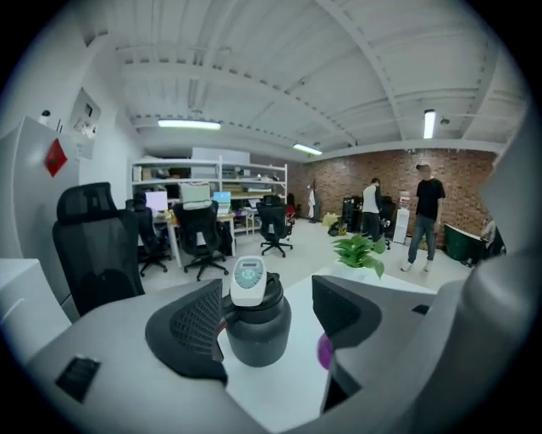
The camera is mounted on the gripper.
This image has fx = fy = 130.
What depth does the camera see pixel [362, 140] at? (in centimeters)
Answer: 318
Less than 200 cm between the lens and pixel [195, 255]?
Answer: Yes
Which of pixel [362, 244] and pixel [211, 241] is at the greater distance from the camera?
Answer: pixel [211, 241]
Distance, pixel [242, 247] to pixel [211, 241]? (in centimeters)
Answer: 115
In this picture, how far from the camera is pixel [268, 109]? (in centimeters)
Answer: 226
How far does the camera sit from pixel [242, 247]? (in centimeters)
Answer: 256
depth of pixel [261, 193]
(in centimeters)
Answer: 335
